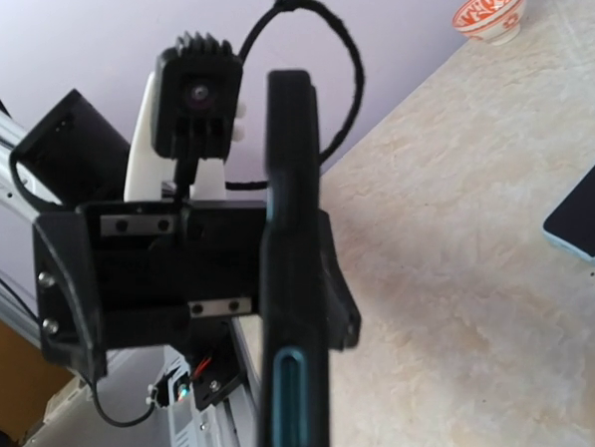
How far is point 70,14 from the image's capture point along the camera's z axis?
2.109 feet

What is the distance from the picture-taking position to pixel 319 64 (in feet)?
2.495

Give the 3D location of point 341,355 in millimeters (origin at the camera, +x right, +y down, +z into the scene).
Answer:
(40, 121, 457)

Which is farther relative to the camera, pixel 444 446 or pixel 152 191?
pixel 444 446

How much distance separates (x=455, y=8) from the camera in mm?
784

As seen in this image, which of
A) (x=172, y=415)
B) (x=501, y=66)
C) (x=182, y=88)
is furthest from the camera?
(x=501, y=66)

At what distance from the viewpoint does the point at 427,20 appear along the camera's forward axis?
0.780 m

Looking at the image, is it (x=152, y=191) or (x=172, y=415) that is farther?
(x=172, y=415)

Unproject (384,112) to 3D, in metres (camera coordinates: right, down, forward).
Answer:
(0.141, -0.181, 0.813)

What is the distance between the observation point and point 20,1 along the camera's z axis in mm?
617

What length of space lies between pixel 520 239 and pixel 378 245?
0.169 metres

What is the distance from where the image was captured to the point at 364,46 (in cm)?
76.9

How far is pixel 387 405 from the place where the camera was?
1.247ft

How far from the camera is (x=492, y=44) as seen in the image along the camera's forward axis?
2.242 feet

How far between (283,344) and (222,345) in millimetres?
529

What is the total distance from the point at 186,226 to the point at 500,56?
0.578 metres

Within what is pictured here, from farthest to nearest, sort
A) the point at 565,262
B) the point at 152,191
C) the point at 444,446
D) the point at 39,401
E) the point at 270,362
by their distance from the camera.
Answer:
1. the point at 39,401
2. the point at 565,262
3. the point at 444,446
4. the point at 152,191
5. the point at 270,362

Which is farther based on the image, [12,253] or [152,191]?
[12,253]

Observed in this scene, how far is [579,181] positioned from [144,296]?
36.3 cm

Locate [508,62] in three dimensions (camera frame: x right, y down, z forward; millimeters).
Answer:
(278, -211, 624)

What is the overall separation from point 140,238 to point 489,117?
0.466m

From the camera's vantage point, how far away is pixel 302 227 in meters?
0.095

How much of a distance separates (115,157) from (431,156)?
40.8cm
